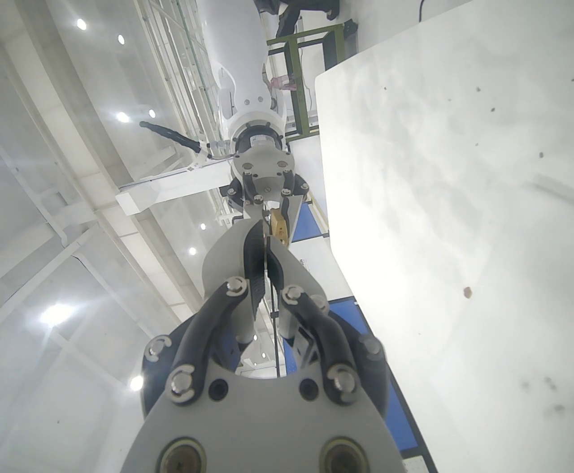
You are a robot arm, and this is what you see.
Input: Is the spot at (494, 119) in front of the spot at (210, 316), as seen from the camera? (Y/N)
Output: N
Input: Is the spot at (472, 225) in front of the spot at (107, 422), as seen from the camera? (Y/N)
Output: Y
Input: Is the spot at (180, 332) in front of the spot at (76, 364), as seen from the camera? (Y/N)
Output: Y
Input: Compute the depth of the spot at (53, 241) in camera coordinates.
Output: 267.4 centimetres
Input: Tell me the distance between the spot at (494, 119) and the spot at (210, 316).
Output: 23.0 centimetres
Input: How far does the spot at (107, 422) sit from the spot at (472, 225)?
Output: 444.7 centimetres
